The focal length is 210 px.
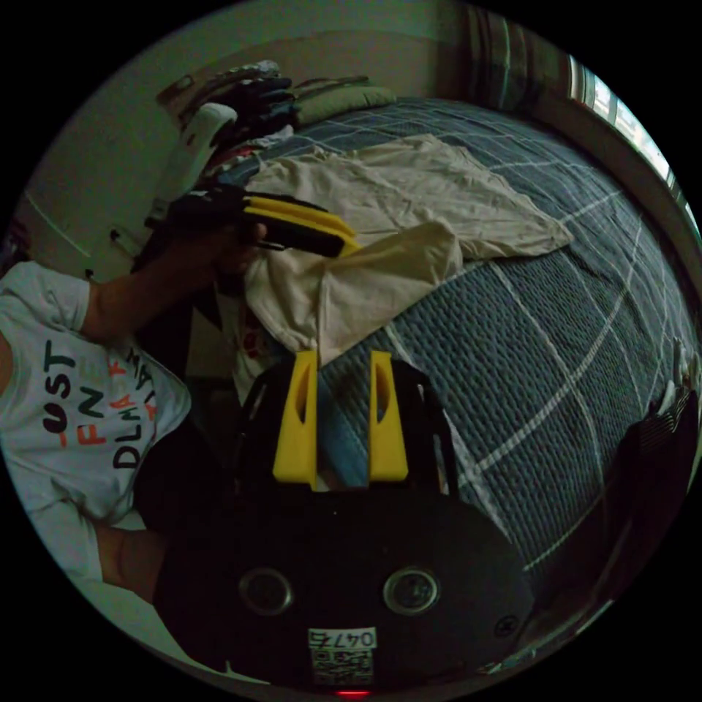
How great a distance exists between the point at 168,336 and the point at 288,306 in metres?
0.432

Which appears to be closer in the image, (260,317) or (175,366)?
(260,317)

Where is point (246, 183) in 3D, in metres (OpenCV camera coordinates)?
(-0.269, -0.430, 0.365)

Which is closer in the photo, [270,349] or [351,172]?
[270,349]

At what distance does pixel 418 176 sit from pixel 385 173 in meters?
0.065

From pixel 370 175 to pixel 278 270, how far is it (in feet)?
0.884

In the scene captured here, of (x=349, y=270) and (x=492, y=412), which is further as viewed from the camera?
(x=349, y=270)

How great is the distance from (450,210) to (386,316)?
22.4 centimetres

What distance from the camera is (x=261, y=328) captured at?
25.2cm

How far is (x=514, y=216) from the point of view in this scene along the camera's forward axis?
23.9 centimetres

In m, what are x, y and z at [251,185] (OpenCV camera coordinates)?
(-0.234, -0.390, 0.341)

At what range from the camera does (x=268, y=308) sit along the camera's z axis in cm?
24.1

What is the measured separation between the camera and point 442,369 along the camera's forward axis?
0.685ft

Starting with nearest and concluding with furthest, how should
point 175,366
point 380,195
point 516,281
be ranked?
point 516,281 → point 380,195 → point 175,366

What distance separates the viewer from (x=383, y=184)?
0.956 feet

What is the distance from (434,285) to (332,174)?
319 millimetres

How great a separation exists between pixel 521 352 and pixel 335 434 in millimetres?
236

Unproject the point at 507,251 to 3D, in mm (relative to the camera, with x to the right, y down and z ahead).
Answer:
(224, -152, 228)

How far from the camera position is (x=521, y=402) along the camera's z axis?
0.601ft

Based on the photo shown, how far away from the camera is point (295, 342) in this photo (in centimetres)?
22.4

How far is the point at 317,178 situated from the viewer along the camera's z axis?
0.313 m

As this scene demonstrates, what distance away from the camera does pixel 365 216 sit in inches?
10.79

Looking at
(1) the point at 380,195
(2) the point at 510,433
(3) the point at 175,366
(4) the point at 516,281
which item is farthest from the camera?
(3) the point at 175,366
